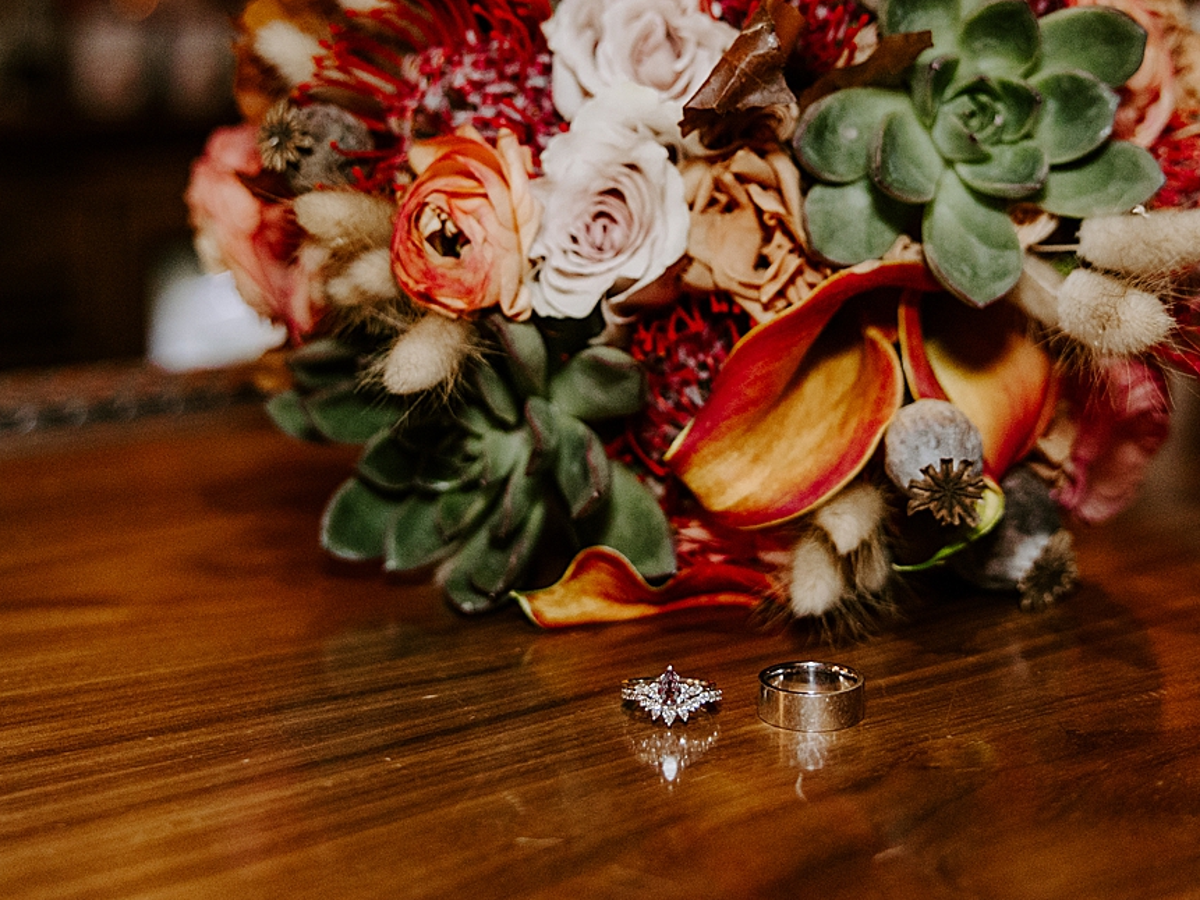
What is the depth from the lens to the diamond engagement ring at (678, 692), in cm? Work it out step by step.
Opposite edges: (621, 693), (722, 695)
True span across the line of sight ≈ 2.8 cm
Span in the image = √((722 − 621)² + (695 − 693)²) = 101 px
Focal length ≈ 1740 px
Distance = focal length × true span ÷ span in the image = 1740 × 2.8 ÷ 101 = 48.2 cm
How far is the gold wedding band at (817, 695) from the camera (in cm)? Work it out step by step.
Opposite edges: (759, 695), (864, 695)
True span across the line of sight ≈ 2.9 cm
Span in the image = 864 − 759 = 105 px
Distance = focal length × true span ÷ span in the image = 1740 × 2.9 ÷ 105 = 48.1 cm
